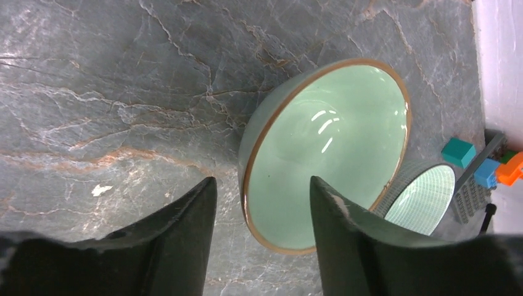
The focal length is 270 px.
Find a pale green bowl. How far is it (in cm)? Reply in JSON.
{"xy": [327, 129], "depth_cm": 19.8}
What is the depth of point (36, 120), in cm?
12.6
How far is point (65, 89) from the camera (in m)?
0.127
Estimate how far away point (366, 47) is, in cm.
20.9
